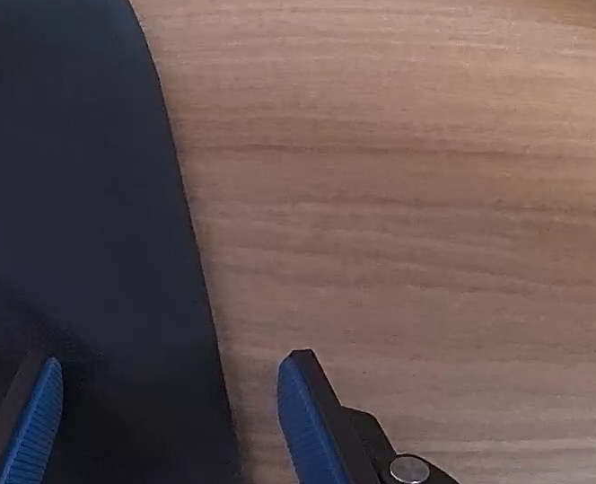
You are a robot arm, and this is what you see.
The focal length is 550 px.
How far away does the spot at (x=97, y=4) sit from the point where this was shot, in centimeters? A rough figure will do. The range from the camera to the spot at (x=97, y=4) is 17 centimeters.
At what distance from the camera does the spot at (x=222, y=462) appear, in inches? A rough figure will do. Looking through the camera, the spot at (x=222, y=462) is about 4 inches away.
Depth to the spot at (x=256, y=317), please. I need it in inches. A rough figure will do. Relative to the camera, the spot at (x=256, y=317) sits at a depth of 5 inches.
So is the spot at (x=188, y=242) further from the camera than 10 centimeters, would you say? Yes.
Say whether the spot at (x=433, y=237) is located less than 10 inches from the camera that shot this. Yes.
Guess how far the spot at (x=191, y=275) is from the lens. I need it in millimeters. In camera coordinates, the spot at (x=191, y=275) has a depth of 136 millimeters.
